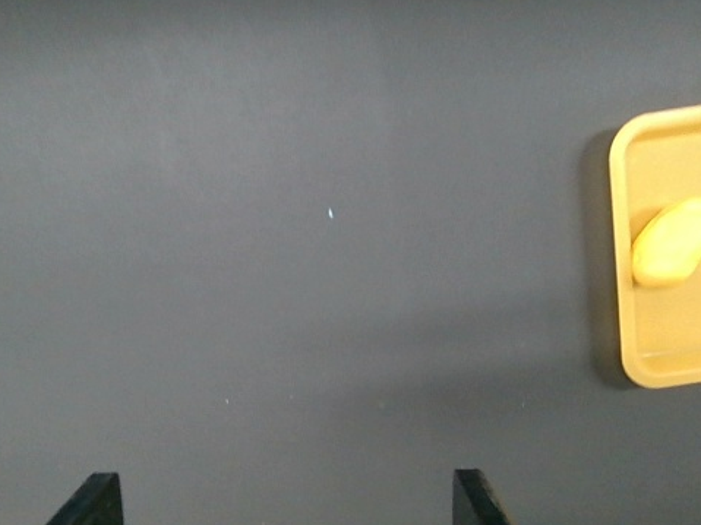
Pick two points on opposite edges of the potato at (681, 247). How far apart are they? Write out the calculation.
True size ≈ 5.7 cm
Endpoints: (652, 219), (699, 265)
Size in the image = √((699 - 652)² + (265 - 219)²) = 66 px
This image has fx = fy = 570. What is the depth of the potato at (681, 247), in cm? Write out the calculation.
Distance from the camera = focal length × true size / size in the image = 570 × 5.7 / 66 = 49.2 cm
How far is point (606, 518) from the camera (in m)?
0.608
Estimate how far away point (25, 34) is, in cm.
52.8
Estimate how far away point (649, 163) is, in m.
0.542
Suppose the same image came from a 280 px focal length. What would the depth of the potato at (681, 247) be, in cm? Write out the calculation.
Distance from the camera = focal length × true size / size in the image = 280 × 5.7 / 66 = 24.2 cm
